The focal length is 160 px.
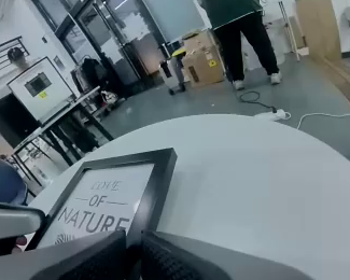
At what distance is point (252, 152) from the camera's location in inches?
7.09

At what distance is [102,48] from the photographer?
3.484 meters

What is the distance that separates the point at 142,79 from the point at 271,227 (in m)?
4.087

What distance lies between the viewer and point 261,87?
172.3 cm

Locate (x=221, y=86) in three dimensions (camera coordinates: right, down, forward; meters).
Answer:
(0.633, -0.707, 2.189)

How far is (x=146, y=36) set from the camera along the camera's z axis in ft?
10.194

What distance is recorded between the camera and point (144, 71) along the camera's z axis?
3673 millimetres

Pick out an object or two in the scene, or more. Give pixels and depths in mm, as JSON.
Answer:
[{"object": "table", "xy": [274, 192], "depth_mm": 134}]

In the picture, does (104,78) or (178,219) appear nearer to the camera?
(178,219)

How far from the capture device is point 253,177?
0.156 m

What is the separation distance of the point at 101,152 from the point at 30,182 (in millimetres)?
3590

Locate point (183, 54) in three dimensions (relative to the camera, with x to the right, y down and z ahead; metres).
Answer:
(0.204, -1.535, 2.830)

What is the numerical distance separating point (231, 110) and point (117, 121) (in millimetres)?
2157

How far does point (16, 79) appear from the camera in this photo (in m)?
0.884

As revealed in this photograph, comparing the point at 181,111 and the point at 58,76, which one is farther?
the point at 181,111

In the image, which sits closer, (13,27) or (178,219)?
(178,219)

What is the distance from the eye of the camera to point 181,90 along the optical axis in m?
2.668

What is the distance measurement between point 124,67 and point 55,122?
3.170 m
